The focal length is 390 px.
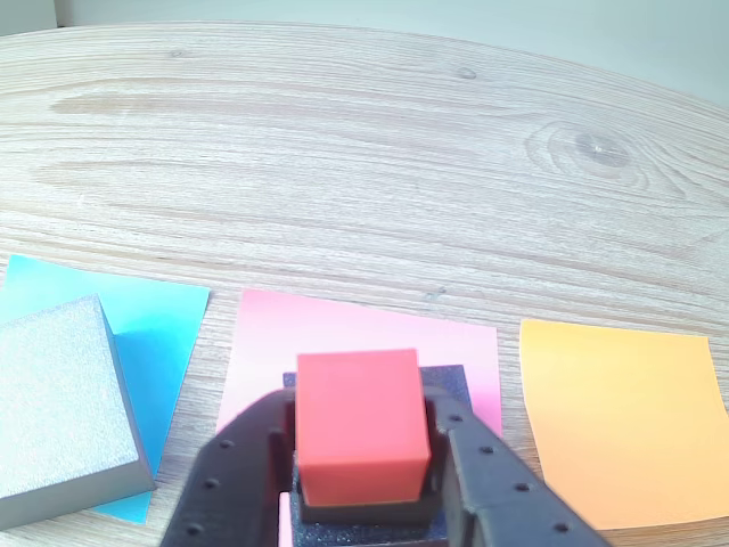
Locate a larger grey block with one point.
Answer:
(63, 405)

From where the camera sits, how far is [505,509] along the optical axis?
0.080 meters

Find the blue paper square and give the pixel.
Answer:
(166,332)

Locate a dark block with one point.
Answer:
(453,380)

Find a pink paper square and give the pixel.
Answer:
[365, 332]

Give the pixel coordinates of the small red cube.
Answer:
[361, 422]

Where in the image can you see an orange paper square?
(622, 422)
